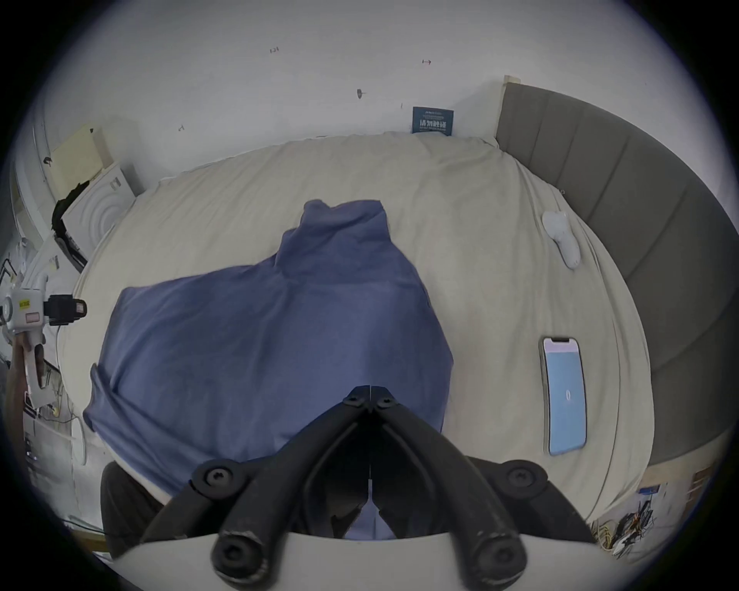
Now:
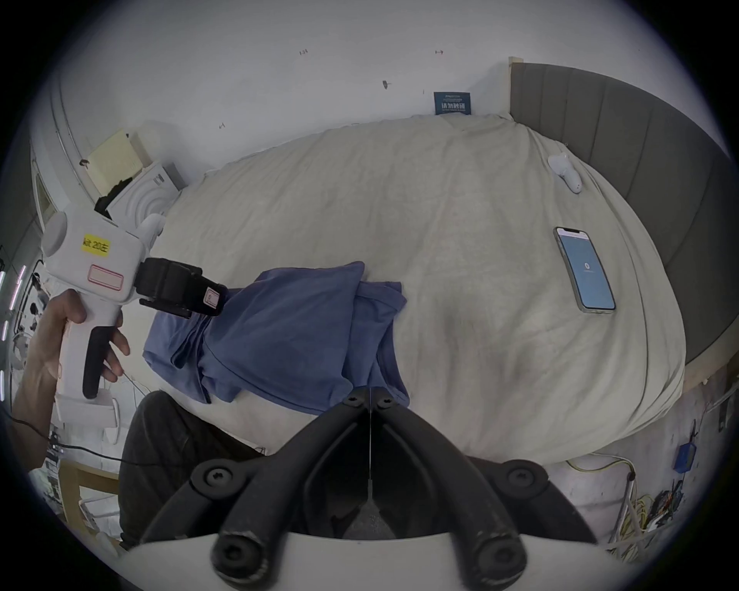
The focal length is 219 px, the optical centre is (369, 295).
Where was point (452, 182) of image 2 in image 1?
[419, 257]
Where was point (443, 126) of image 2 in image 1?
[418, 153]
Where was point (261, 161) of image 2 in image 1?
[211, 178]
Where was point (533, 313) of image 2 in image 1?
hidden
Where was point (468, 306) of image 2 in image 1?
hidden
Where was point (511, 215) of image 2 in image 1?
[490, 321]
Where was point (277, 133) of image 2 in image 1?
[236, 141]
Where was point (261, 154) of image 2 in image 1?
[214, 166]
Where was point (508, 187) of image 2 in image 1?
[491, 269]
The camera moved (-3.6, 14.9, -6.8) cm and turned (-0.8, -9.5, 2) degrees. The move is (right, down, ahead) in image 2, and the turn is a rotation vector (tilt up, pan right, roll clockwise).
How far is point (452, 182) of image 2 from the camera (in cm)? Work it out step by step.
Match in image 1: (419, 257)
Lens distortion: too large to triangulate
Depth by eye ≈ 35.2 cm
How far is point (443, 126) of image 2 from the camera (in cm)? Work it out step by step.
Match in image 1: (418, 153)
Lens distortion: too large to triangulate
Depth by eye ≈ 57.1 cm
